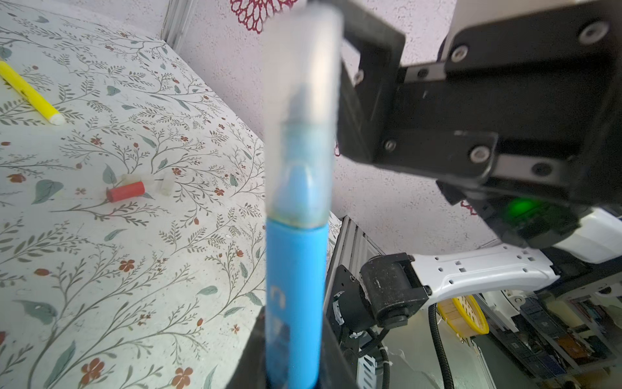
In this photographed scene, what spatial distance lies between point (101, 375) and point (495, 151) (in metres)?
0.311

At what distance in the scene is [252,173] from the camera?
19.52 inches

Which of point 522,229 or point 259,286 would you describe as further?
point 259,286

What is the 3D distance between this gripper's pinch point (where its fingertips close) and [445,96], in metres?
0.129

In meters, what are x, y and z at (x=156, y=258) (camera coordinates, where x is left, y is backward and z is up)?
(0.165, -0.265, -0.076)

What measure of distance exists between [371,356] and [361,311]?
101 mm

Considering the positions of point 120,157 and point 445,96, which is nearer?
point 445,96

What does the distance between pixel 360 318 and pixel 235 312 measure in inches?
8.01

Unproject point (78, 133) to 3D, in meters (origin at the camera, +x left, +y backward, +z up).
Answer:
(0.293, -0.299, 0.075)

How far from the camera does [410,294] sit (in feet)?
0.977

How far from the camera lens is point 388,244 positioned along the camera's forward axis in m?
0.663

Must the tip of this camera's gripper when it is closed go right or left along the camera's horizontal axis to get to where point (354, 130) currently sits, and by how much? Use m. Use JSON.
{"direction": "right", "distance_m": 0.031}

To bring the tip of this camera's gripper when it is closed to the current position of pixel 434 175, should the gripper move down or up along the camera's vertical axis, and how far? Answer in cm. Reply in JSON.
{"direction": "up", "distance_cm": 5.9}

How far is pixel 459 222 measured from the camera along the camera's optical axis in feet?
1.863

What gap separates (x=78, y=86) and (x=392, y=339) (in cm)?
70.3

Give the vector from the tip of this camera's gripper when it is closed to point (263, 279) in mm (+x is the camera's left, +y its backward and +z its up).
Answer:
(46, -247, -77)

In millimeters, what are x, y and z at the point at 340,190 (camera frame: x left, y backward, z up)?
(-140, -652, 3)

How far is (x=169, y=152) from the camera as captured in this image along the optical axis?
0.381m

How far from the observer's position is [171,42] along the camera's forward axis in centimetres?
65.3

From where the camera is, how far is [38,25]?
0.370 meters

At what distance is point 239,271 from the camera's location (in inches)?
12.81

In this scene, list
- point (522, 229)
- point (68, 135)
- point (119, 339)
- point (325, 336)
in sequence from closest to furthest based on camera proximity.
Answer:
point (325, 336), point (522, 229), point (119, 339), point (68, 135)

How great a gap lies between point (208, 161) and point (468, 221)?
646mm

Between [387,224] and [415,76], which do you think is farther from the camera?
[387,224]

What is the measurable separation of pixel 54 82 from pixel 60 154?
141 millimetres

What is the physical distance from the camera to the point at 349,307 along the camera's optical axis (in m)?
0.368

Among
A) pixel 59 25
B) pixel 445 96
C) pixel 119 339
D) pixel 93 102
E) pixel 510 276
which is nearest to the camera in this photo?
pixel 445 96
